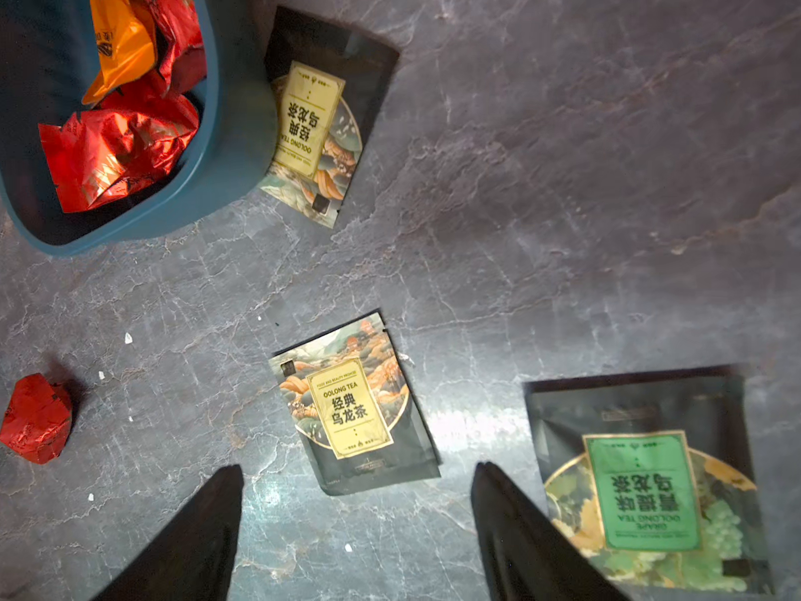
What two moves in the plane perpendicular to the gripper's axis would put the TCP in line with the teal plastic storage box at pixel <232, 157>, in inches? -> Left: 2 inches / up: 3 inches
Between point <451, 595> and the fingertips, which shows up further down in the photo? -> Point <451, 595>
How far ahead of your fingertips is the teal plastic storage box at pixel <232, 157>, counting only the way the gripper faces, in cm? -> ~10 centimeters
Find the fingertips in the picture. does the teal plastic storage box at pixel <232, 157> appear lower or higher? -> Higher
